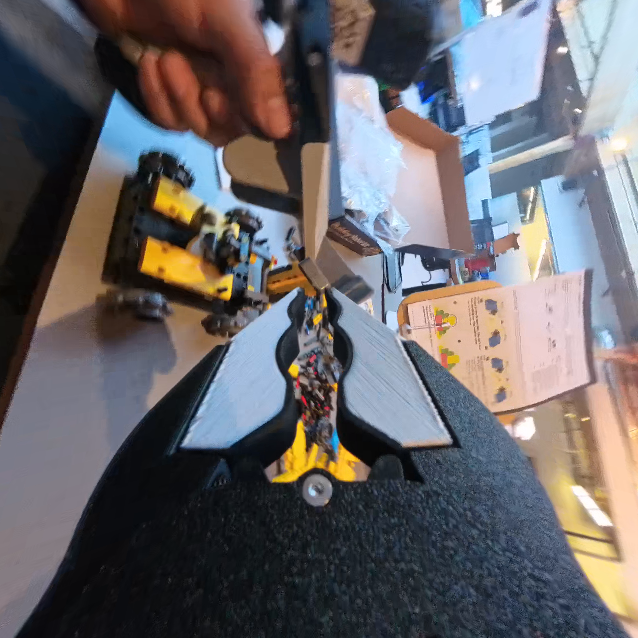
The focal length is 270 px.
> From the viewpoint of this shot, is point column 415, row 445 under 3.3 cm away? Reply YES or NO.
NO
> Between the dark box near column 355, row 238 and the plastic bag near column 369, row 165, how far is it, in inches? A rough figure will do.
About 7 in apart.
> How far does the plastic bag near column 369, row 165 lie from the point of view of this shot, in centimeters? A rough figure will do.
That's 53 cm.
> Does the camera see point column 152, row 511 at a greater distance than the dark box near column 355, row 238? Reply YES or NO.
NO
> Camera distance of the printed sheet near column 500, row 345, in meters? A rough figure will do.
The depth is 0.59 m.
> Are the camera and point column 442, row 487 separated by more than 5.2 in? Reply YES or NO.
NO
